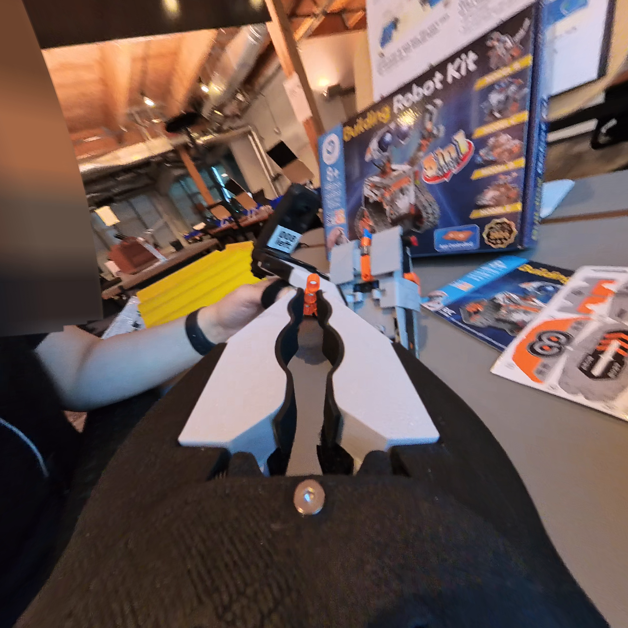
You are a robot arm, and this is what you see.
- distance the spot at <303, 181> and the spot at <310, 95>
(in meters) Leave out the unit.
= 1.378
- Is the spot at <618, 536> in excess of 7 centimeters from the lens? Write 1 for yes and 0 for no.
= 1
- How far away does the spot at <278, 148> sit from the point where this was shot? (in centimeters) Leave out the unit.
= 252.0
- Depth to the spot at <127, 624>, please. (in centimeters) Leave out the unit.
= 3.7
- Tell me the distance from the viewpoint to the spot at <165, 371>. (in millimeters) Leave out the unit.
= 348
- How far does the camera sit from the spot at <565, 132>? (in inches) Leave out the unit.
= 125.7
